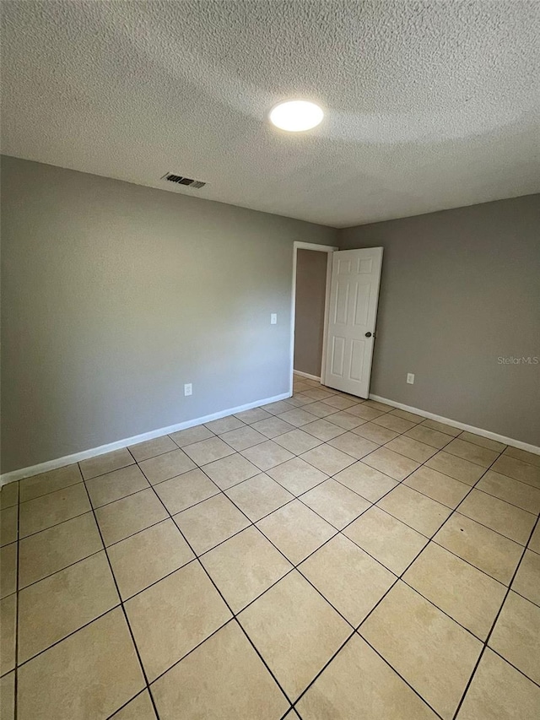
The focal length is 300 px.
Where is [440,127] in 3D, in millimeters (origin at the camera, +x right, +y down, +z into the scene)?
(877, -1196, 1520)

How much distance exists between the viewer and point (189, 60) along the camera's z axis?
3.66ft

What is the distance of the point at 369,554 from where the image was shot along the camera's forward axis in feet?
5.50

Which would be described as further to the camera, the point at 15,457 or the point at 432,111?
the point at 15,457

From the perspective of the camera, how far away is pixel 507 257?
274cm

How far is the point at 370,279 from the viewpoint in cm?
377

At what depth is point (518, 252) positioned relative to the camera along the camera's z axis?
8.80ft

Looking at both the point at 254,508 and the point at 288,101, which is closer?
the point at 288,101

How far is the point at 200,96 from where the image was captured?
132cm

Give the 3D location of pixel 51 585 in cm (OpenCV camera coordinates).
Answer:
(-108, 111, 146)

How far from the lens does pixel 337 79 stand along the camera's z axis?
1.20m

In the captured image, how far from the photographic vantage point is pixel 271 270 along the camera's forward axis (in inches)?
137

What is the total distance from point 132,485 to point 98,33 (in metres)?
2.43

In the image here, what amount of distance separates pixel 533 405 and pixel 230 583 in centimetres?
299

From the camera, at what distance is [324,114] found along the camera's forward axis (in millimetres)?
1428

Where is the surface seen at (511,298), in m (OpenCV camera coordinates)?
(2.25, -0.57, 2.75)

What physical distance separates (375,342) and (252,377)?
170 cm

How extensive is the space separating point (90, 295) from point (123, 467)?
1.42m

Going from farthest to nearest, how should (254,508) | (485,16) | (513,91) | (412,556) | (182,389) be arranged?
(182,389) > (254,508) > (412,556) > (513,91) > (485,16)

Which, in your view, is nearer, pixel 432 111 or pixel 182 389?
pixel 432 111

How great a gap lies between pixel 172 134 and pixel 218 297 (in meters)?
1.56

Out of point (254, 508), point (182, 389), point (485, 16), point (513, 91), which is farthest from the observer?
point (182, 389)

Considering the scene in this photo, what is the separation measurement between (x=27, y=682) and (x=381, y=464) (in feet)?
7.77
